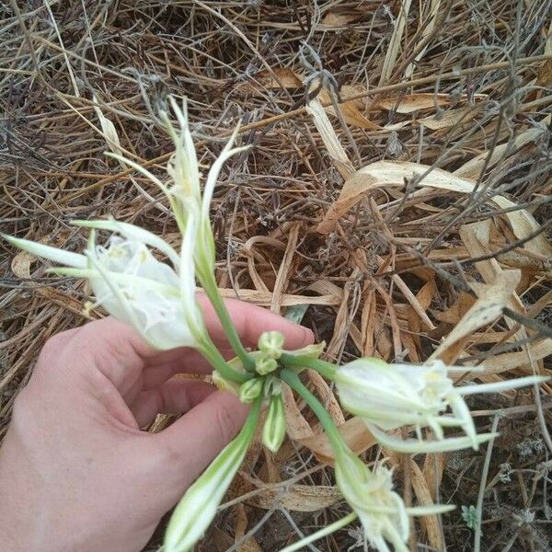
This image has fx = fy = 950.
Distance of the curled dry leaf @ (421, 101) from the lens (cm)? 70.5 cm.
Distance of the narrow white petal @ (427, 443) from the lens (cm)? 43.8 cm.
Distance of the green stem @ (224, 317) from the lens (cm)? 48.4 cm.
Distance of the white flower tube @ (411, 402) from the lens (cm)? 43.1 cm.
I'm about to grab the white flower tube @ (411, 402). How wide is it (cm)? 4.1 cm.
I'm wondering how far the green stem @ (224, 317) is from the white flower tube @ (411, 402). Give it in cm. 10.9 cm.
